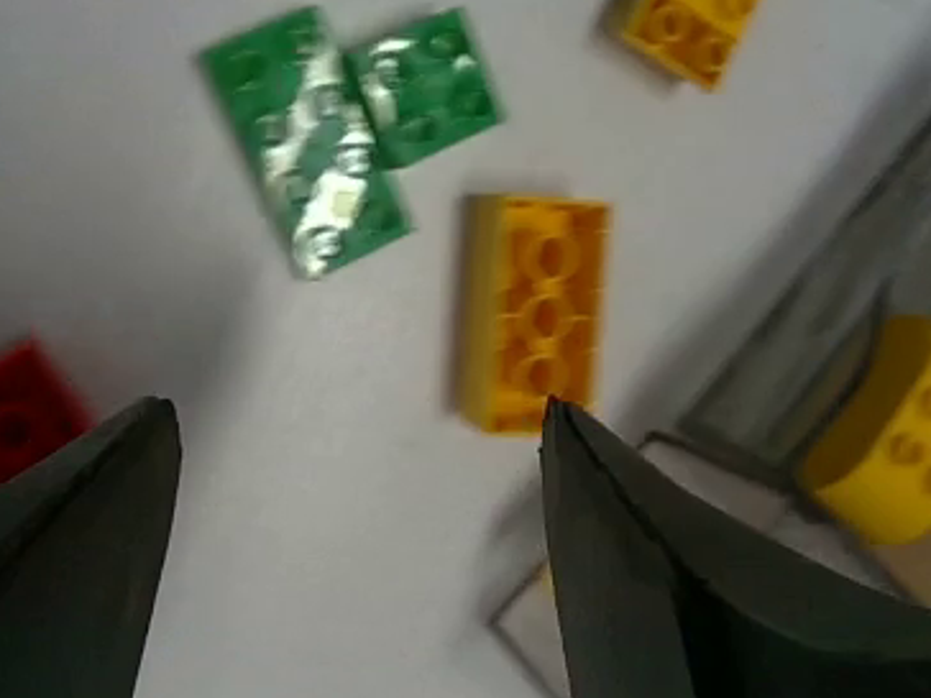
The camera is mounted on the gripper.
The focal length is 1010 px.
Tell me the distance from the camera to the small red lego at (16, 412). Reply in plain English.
23.1 cm from the camera.

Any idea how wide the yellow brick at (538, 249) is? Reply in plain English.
It measures about 3.7 cm.

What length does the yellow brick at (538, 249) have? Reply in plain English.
That's around 6.3 cm.

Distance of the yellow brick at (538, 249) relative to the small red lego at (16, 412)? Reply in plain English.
Around 13.7 cm.

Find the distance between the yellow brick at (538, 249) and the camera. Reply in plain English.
Somewhere near 26.8 cm.

